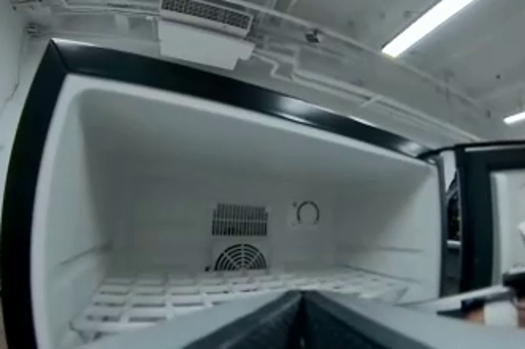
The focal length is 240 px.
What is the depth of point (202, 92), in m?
0.149
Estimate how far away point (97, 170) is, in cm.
17.0
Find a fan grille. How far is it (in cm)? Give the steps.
Pixel: (240, 256)
Edge pixels: (217, 258), (263, 255)
Size in pixels = sqrt((263 - 217)^2 + (258 - 255)^2) = 46 px
Actual size ≈ 6.9 cm
Depth = focal length * actual size / size in pixels = 240 * 6.9 / 46 = 36.0 cm
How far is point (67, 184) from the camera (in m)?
0.116
